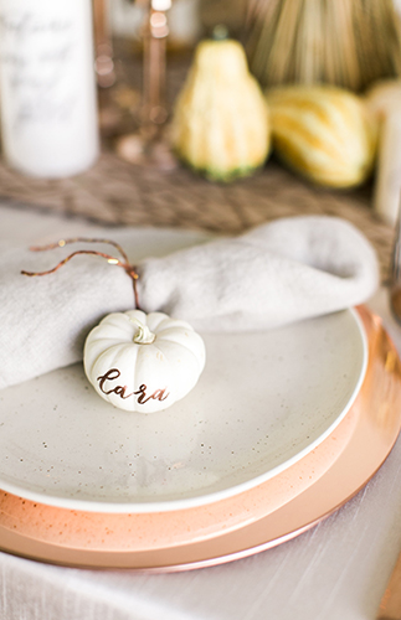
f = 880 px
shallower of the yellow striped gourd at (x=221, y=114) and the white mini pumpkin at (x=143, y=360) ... the white mini pumpkin
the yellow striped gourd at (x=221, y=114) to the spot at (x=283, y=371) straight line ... 14.9 inches
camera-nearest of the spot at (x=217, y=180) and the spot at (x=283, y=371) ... the spot at (x=283, y=371)
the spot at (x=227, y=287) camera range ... 23.1 inches
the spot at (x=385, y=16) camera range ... 37.9 inches
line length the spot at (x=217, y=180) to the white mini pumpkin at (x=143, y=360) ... 17.3 inches
